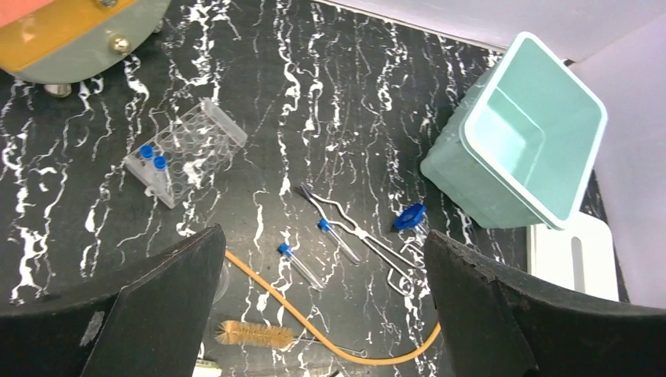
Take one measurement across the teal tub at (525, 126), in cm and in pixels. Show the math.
Real span ≈ 29.9 cm
Edges: (467, 213), (584, 84)
Apparent span = √((584 - 467)² + (213 - 84)²) = 174 px
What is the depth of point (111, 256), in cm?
39.3
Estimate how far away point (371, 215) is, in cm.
52.8
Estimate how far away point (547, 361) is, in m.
0.065
